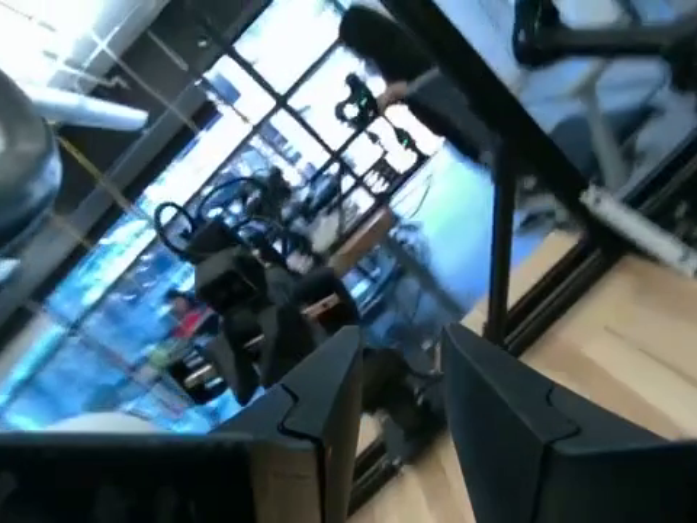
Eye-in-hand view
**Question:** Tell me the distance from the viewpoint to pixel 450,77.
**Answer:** around 0.51 meters

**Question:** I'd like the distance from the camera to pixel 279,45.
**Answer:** around 3.85 meters

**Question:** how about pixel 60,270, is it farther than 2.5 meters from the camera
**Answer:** yep

